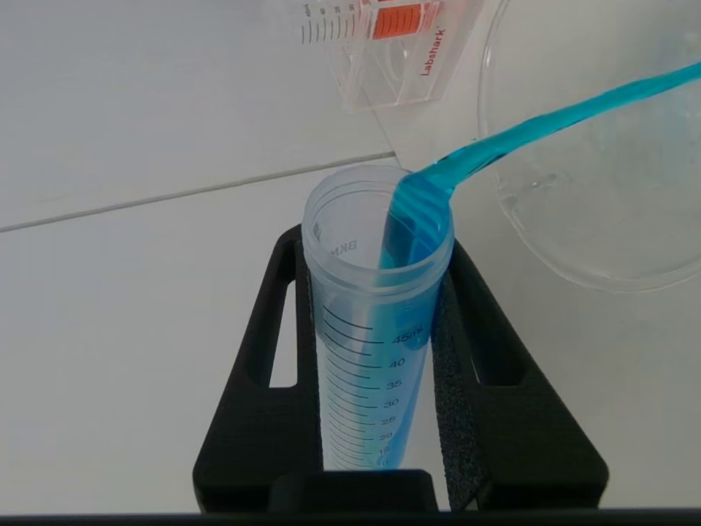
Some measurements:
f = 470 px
(1) quick q: the spot at (204, 484) farther from cam than the tipped test tube located at (377, 306)?
Solution: no
(2) Based on this photo, what's the distance between the tipped test tube located at (377, 306) and the spot at (458, 88)? In cm, please. Roughly is fine. Leave out the unit.
Solution: 28
(3) Range to the spot at (319, 131)? In cm, please. Roughly is fine. Leave out the unit.
Solution: 44
(4) The spot at (458, 88) — depth? In cm, please. Roughly is fine. Leave out the unit.
Solution: 33
(5) How far does the camera sit from the spot at (405, 41)? In cm, please. Roughly is fine. Leave out the unit.
Solution: 29
(6) For this image, determine the depth of the spot at (672, 203). In cm, please. Roughly is fine. Leave out the unit.
Solution: 22
(7) How far does the camera sit from the spot at (576, 497)? In cm, please. Roughly is fine. Leave out the unit.
Solution: 7
